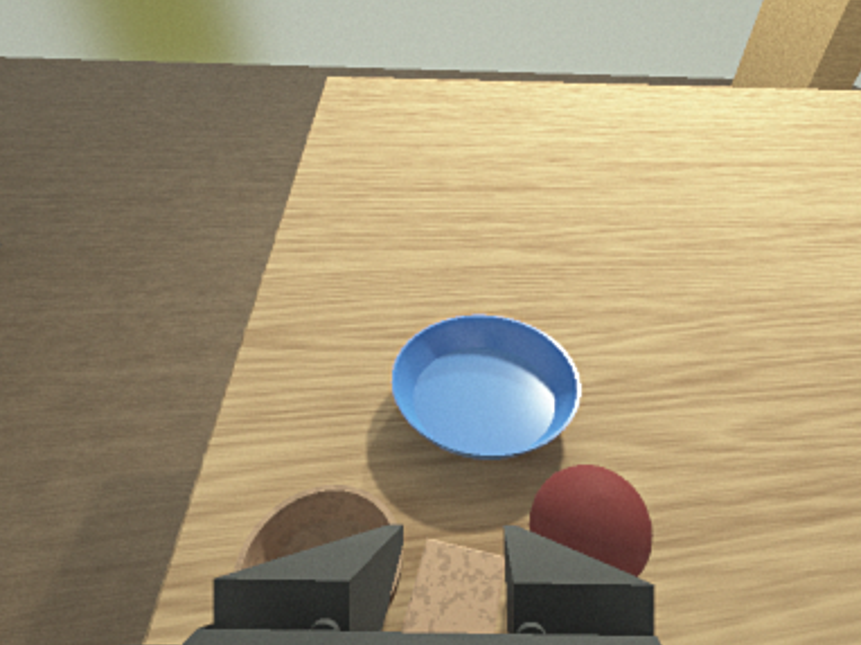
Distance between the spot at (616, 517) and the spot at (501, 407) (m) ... 0.087
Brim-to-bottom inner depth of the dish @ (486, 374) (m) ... 0.015
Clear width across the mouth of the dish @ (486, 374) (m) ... 0.087
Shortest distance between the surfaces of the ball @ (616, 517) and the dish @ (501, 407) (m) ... 0.016
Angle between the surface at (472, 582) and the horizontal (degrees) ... 0
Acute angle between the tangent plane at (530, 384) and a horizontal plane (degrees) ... 1
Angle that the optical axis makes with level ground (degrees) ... 41
